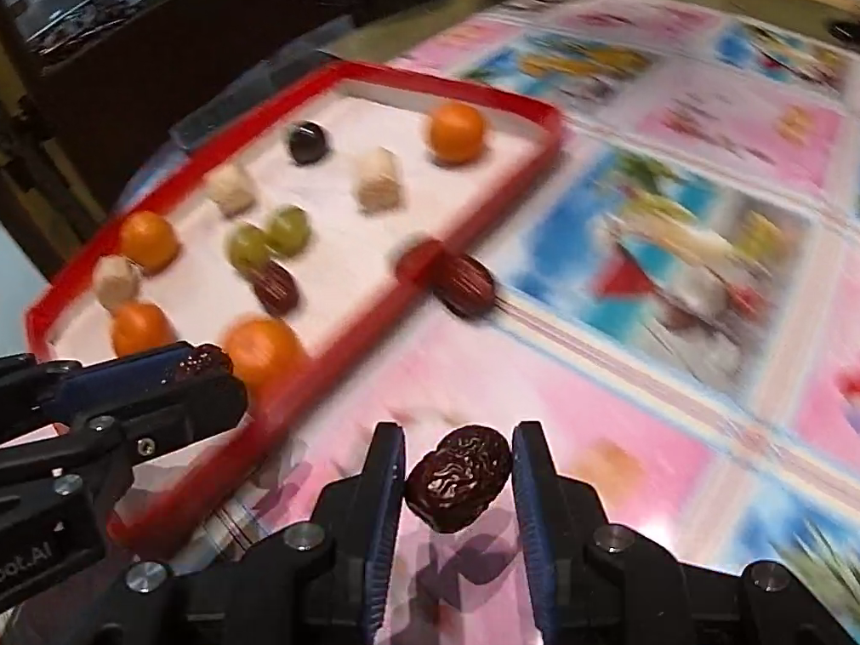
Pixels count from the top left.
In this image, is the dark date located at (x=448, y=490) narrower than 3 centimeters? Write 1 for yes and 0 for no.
1

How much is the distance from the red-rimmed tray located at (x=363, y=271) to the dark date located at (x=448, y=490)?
16.0 centimeters or so.

